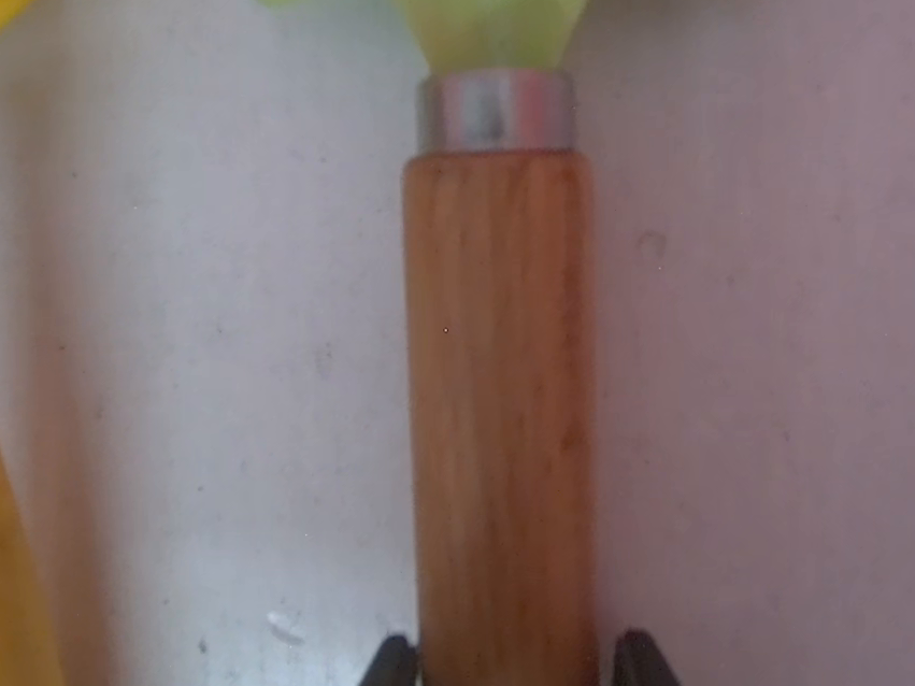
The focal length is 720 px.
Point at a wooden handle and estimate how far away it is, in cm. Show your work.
Pixel: (504, 403)
Endpoints: (413, 482), (593, 477)
Size in pixels = √((593 − 413)² + (482 − 477)²) = 180 px
Real size ≈ 2.1 cm
Depth = focal length × real size / size in pixels = 720 × 2.1 / 180 = 8.4 cm
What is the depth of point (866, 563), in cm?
9.4
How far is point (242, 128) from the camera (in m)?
0.105
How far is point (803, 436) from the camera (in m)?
0.095
